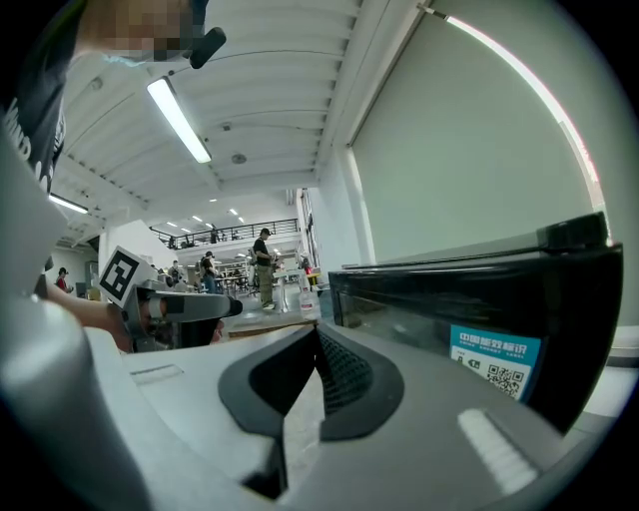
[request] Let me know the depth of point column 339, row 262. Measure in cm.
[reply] Point column 339, row 262 sits about 232.2 centimeters away.
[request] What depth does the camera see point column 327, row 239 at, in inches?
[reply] Point column 327, row 239 sits about 109.1 inches away.
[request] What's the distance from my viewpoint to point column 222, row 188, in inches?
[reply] It's about 95.9 inches away.
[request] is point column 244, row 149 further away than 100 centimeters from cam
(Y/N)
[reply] Y
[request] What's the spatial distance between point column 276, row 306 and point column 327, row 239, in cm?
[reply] It comes to 176.3 centimeters.
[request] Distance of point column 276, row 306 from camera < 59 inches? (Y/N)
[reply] N
